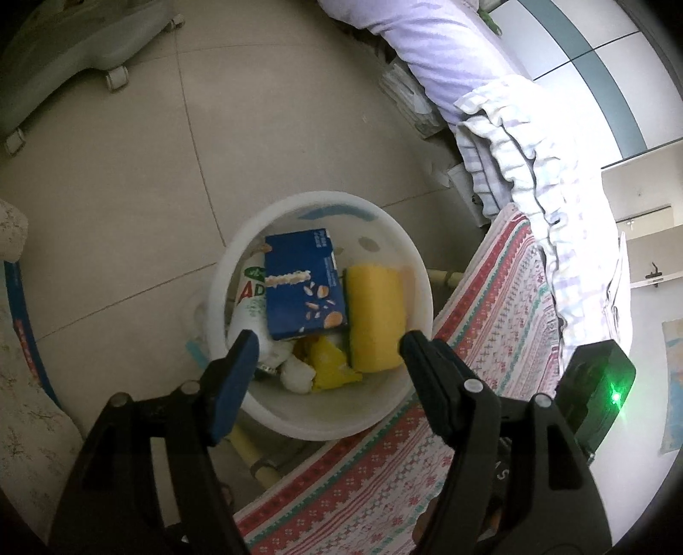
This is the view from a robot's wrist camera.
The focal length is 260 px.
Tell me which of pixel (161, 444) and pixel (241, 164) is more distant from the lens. pixel (241, 164)
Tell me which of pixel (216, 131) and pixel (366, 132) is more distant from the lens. pixel (366, 132)
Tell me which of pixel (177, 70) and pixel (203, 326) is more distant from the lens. pixel (177, 70)
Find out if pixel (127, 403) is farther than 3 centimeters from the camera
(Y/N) Y
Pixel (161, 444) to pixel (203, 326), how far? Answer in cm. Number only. 29.2
